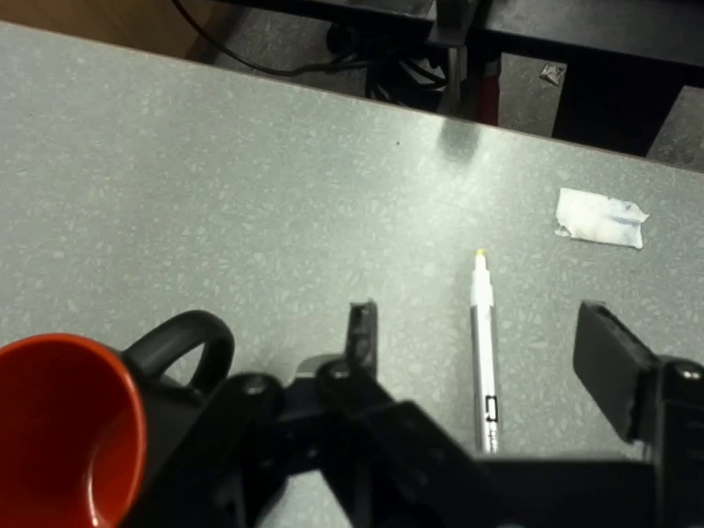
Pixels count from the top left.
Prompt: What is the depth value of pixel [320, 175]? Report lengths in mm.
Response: Roughly 299 millimetres.

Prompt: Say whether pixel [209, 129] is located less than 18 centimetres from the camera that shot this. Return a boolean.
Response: false

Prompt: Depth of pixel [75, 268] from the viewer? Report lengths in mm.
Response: Roughly 312 millimetres.

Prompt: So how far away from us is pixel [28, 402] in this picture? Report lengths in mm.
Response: About 206 millimetres.

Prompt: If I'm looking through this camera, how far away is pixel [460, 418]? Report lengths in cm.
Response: I'd say 23.5 centimetres.

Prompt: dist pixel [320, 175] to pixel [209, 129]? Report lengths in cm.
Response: ~8.2 centimetres

